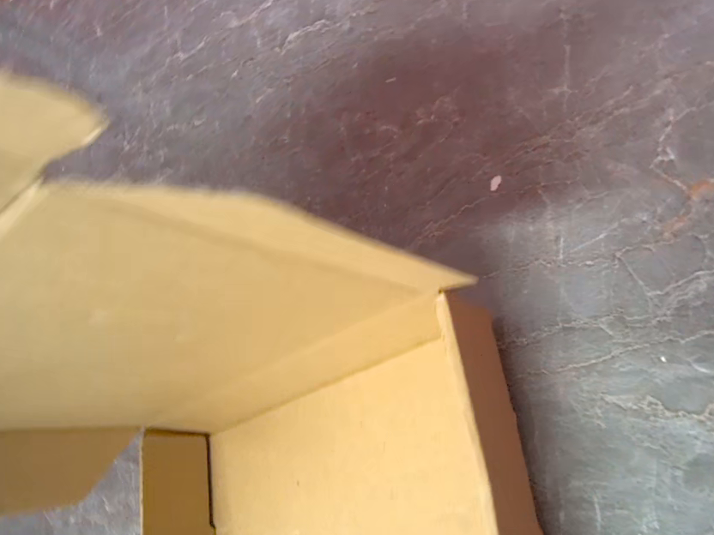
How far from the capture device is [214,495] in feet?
1.096

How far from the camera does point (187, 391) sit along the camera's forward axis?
0.269 m

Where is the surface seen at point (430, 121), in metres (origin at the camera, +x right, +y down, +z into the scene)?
(0.042, -0.074, 0.313)

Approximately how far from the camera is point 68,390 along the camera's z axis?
0.246 metres

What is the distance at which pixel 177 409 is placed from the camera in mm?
292

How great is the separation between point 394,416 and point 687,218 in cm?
15.4

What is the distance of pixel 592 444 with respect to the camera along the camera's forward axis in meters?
0.220

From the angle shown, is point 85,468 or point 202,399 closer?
point 202,399

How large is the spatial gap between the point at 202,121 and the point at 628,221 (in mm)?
320

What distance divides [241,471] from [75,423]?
0.083 metres

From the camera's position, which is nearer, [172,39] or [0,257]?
[0,257]

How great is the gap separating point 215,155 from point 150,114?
0.323 ft

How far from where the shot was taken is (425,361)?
267 millimetres

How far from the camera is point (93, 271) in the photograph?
166 millimetres

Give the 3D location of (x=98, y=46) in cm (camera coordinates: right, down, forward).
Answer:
(-22.4, -18.5, 57.9)

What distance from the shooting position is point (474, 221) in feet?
0.922

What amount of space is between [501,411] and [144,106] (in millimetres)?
394

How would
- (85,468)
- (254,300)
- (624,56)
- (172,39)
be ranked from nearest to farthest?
(254,300) → (624,56) → (85,468) → (172,39)

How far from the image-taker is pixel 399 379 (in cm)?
27.4

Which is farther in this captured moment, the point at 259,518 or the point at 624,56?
the point at 259,518

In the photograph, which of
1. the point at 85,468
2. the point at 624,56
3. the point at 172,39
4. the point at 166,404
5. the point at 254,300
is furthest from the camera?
the point at 172,39

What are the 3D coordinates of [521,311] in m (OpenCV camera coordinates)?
(0.076, 0.019, 0.254)

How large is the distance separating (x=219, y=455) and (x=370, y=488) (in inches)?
4.05
